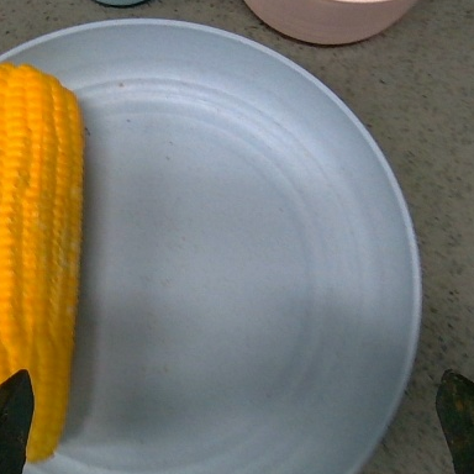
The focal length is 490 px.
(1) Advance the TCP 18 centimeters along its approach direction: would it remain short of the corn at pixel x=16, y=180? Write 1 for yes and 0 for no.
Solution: 0
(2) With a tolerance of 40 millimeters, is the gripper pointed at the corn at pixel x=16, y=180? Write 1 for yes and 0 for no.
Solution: 0
